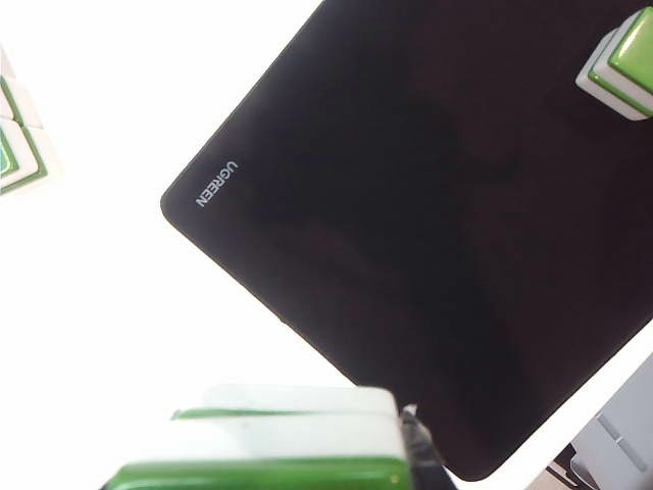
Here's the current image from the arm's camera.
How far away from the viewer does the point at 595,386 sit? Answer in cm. 31
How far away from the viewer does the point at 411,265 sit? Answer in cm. 30
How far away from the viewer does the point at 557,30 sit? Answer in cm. 28
